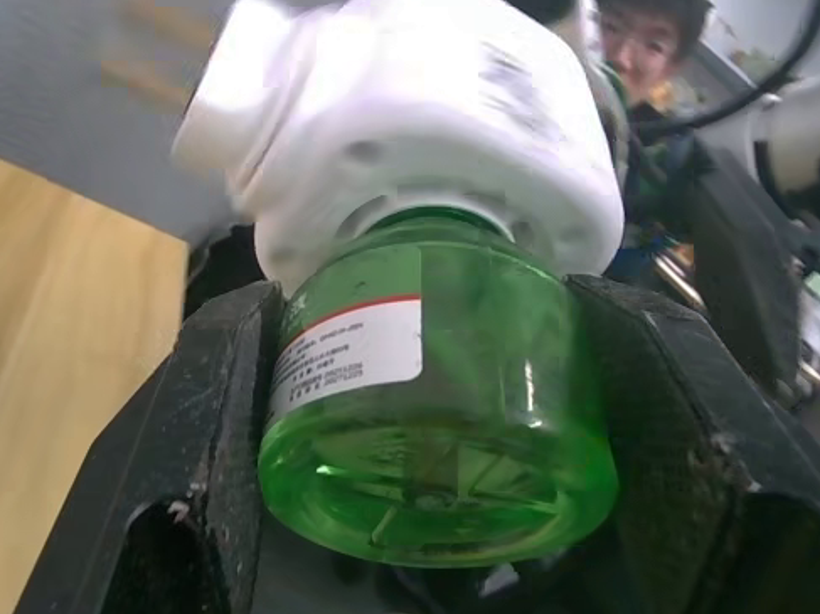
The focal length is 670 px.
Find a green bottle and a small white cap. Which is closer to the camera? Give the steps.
Green bottle: pixel (435, 438), depth ≈ 7.0 cm
Small white cap: pixel (219, 132), depth ≈ 10.2 cm
Depths: 7.0 < 10.2
Closer to the camera: green bottle
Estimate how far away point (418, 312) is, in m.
0.07
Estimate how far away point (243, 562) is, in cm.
6.9
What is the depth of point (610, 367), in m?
0.08
